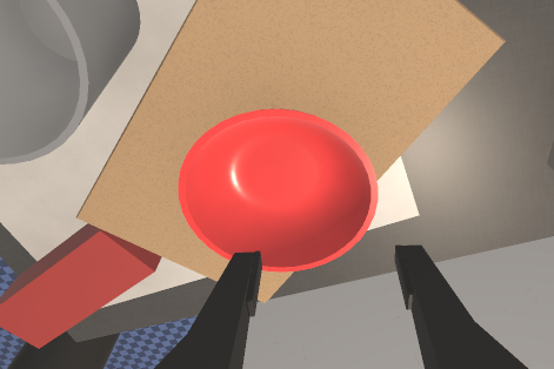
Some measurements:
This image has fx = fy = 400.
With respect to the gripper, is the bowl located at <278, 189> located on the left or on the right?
Left, no doubt.
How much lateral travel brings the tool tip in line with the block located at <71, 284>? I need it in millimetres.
Roughly 165 mm to the left for the block located at <71, 284>.
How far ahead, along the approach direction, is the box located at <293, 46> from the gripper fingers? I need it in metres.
Estimated 0.059 m.
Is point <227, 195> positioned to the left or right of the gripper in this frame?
Easy: left.
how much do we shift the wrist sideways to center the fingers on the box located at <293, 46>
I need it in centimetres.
My estimate is 1.3 cm to the left.
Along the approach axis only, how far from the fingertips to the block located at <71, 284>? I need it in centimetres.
Roughly 9.0 cm.
